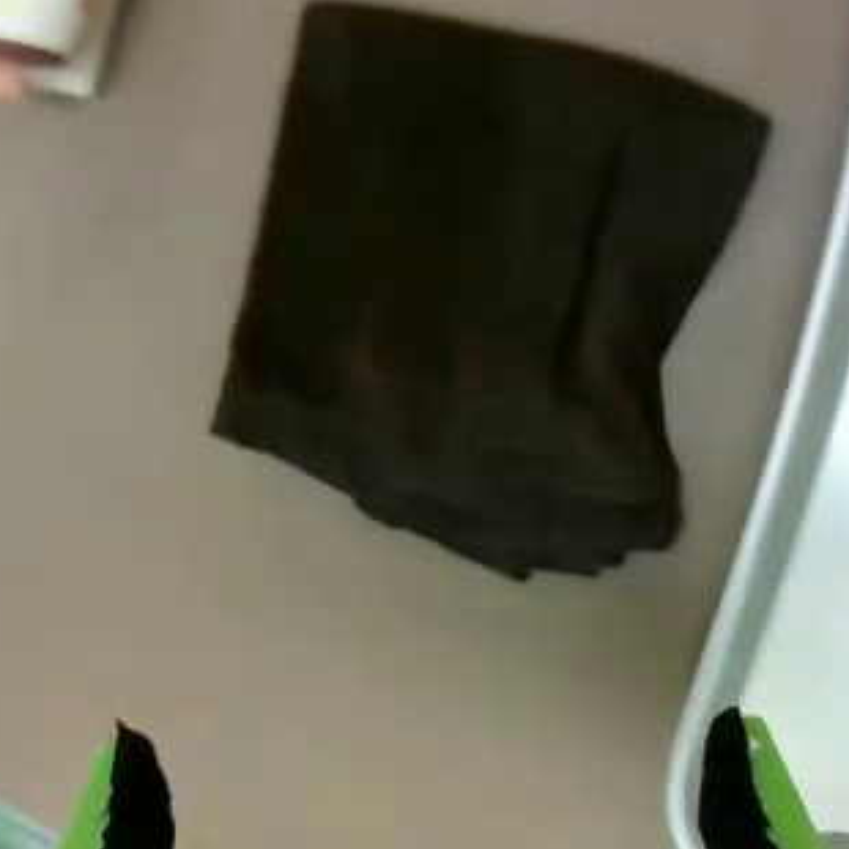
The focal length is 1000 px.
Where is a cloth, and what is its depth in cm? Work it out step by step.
Location: (499, 212)
Edge pixels: (433, 539), (542, 41)
Size in pixels = sqrt((542 - 433)^2 + (539 - 41)^2) = 510 px
Physical size ≈ 17.0 cm
Depth = focal length * physical size / size in pixels = 1000 * 17.0 / 510 = 33.3 cm
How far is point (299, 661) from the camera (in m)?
0.37
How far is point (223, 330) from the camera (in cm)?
36.6
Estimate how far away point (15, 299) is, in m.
0.40
